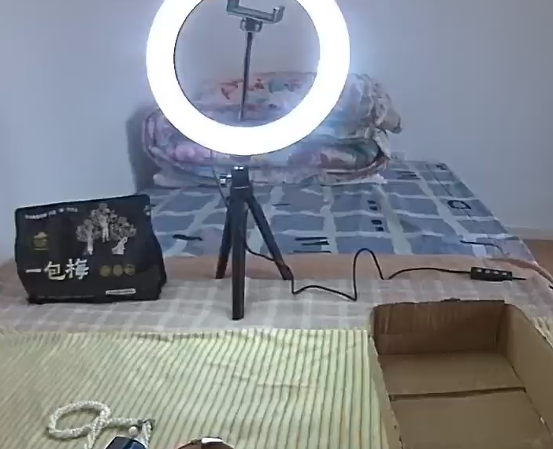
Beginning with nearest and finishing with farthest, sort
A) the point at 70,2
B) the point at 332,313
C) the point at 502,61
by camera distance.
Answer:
the point at 332,313
the point at 70,2
the point at 502,61

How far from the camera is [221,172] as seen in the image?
4.593ft

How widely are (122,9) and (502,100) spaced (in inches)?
54.26

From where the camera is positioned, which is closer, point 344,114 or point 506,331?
point 506,331

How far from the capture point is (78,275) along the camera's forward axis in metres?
0.68

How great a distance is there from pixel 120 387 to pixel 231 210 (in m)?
0.28

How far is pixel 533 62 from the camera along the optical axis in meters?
1.62

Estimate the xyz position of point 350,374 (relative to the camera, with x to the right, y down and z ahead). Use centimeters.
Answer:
(7.6, 15.7, 48.7)

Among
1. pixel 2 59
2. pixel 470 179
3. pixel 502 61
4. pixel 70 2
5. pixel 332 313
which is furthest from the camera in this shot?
pixel 470 179

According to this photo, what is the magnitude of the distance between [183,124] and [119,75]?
2.656ft

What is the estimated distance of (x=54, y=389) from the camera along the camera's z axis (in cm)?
47.7

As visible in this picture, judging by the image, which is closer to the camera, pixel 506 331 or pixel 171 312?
pixel 506 331

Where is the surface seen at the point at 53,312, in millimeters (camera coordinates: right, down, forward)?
(-332, 116, 656)

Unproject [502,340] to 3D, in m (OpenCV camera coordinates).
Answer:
(0.252, 0.126, 0.488)

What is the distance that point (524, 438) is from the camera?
35.6 centimetres

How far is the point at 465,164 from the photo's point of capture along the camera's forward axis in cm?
179.4

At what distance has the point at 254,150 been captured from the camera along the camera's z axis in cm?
62.7

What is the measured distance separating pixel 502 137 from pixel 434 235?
102.7cm

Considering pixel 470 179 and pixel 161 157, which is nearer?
pixel 161 157

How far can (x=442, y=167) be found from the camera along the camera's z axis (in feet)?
5.46

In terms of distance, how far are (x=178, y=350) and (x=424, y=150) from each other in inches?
58.88

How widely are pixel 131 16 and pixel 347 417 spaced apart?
1.31 m

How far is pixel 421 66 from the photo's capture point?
1709mm
